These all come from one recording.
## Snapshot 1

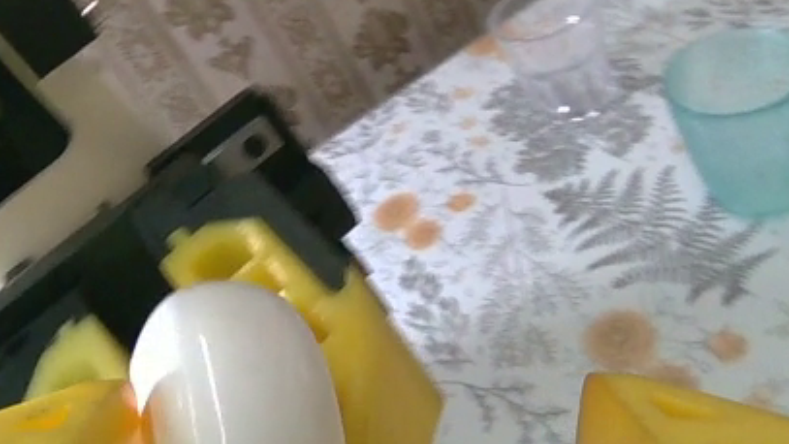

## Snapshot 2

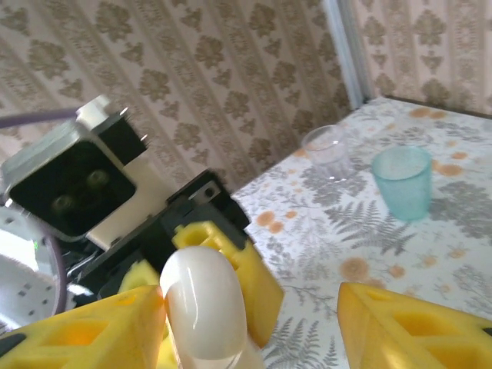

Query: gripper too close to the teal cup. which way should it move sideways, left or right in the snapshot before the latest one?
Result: left
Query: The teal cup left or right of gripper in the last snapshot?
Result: right
